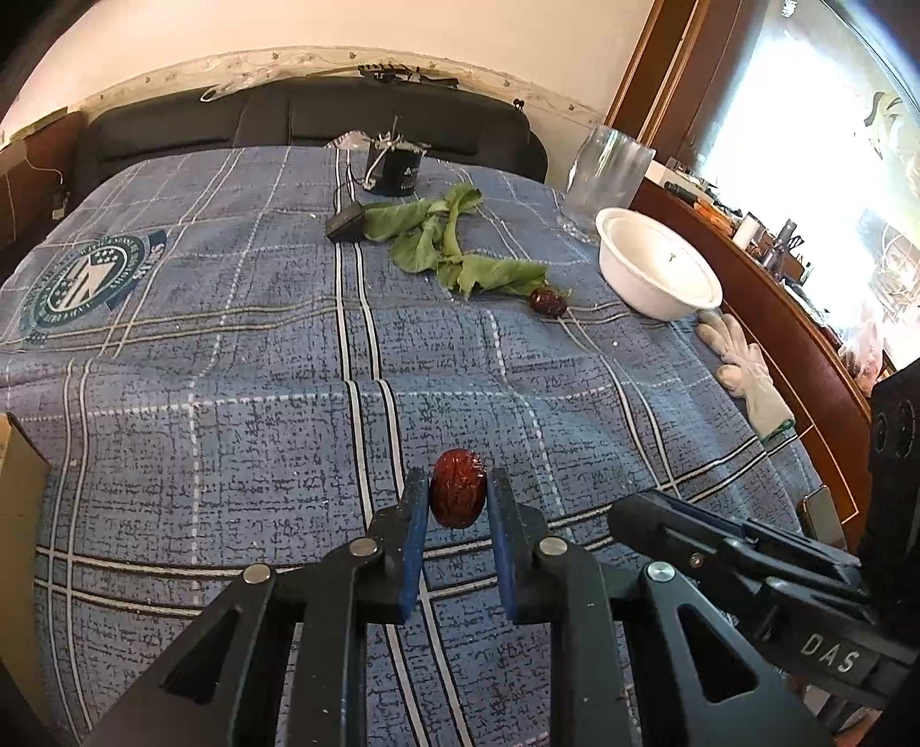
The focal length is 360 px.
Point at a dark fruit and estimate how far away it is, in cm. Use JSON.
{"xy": [458, 478], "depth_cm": 12.0}
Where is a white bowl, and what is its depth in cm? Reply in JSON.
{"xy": [650, 265], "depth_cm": 34.2}
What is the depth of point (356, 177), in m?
0.347
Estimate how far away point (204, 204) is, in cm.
24.7
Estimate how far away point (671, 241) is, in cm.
32.9
